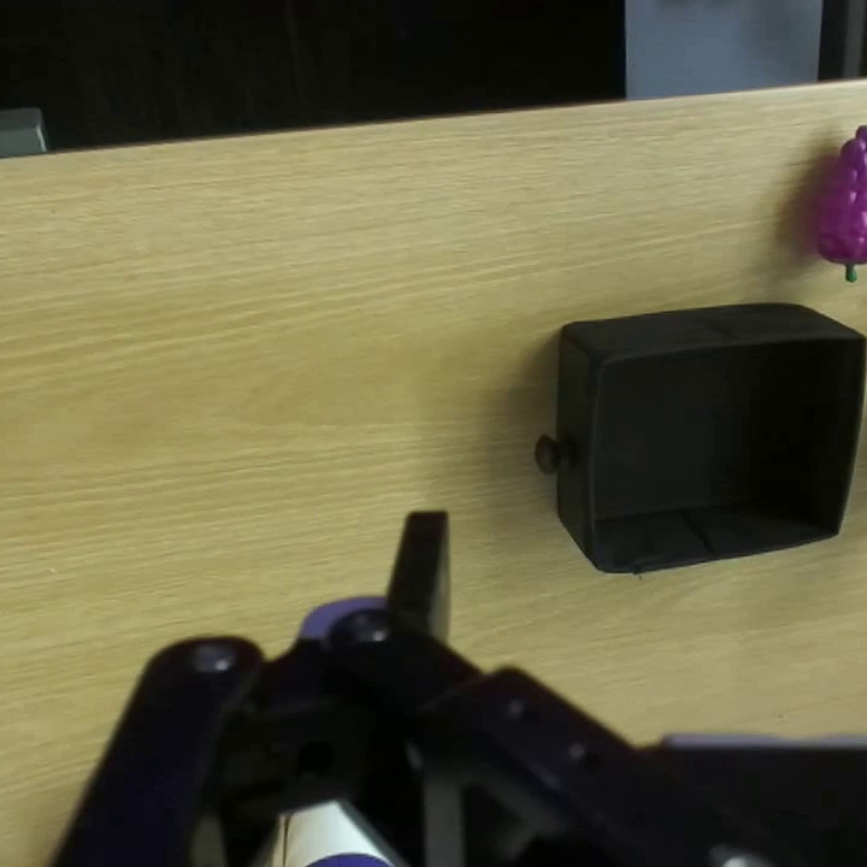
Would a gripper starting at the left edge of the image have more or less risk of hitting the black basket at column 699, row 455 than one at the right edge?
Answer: less
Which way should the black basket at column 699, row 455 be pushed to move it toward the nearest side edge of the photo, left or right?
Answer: right
